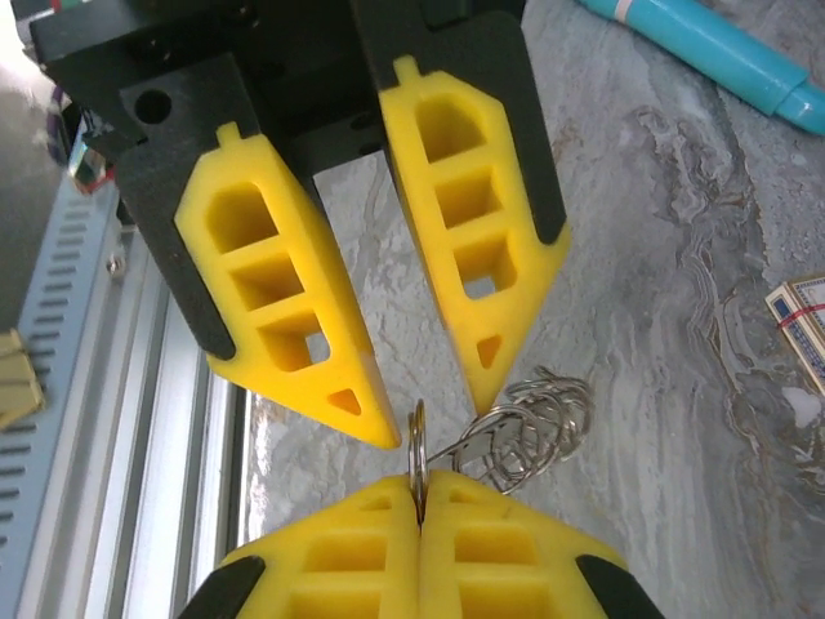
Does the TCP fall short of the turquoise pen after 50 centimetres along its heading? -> no
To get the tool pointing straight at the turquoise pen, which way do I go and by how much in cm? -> right by 22.6 centimetres, then up by 7.9 centimetres
